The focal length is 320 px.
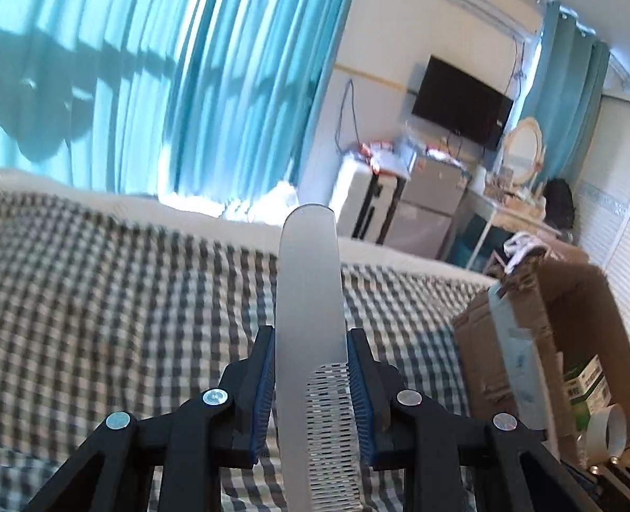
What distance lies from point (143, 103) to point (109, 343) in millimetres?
1645

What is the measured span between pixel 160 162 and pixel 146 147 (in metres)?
0.250

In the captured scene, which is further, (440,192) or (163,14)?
(440,192)

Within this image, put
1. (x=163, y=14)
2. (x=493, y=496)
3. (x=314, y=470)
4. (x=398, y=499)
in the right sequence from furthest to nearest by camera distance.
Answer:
1. (x=163, y=14)
2. (x=398, y=499)
3. (x=314, y=470)
4. (x=493, y=496)

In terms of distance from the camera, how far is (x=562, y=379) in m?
0.224

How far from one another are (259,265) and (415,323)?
21.2 centimetres

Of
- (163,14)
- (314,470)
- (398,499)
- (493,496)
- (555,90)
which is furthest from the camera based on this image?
(555,90)

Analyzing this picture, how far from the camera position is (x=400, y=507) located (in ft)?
0.792

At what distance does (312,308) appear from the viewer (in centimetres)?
11.7

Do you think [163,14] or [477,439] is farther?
[163,14]

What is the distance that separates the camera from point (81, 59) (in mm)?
673

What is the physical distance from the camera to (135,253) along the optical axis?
35.0cm

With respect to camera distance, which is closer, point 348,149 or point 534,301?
point 534,301

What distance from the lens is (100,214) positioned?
0.350 meters

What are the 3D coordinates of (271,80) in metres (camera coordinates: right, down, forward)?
(-0.274, -1.132, 1.859)

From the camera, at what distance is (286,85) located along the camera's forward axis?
188.8cm

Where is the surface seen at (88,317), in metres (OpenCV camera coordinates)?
(-0.226, 0.062, 0.262)

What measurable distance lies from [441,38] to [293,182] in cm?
145.7

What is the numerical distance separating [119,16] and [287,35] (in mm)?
1214

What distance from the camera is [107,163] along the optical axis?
1110 millimetres

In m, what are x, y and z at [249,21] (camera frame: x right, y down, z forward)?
(-0.410, -1.501, 1.647)

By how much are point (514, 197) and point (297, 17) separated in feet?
6.307

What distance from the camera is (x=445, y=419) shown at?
68 millimetres
